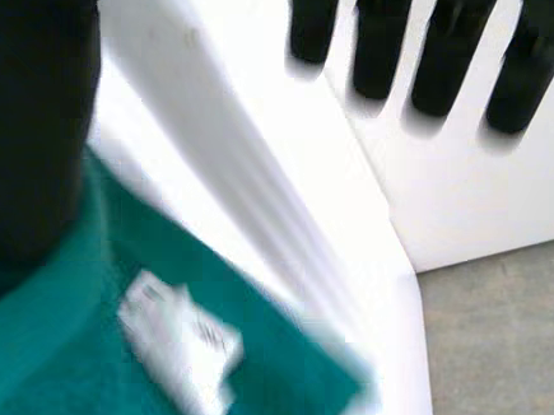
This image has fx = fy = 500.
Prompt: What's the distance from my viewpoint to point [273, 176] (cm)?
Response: 39.1 cm

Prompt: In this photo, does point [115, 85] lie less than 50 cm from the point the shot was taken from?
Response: Yep

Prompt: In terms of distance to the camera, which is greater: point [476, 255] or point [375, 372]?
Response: Point [476, 255]

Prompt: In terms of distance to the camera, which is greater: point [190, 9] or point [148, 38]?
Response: Point [190, 9]

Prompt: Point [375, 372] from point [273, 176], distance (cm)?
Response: 23.0 cm

